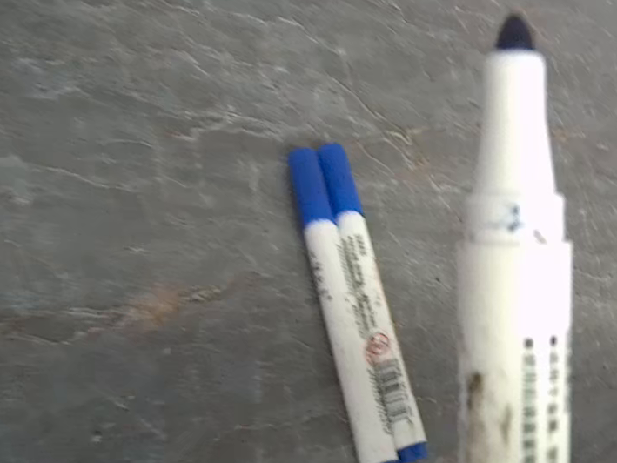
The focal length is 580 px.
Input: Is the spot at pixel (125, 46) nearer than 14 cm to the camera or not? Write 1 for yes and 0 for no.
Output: 0
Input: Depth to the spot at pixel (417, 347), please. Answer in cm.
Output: The camera is 26.0 cm from the spot at pixel (417, 347).
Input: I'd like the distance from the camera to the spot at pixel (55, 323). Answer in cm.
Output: 22.1 cm, roughly.
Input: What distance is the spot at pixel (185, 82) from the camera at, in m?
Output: About 0.287 m.
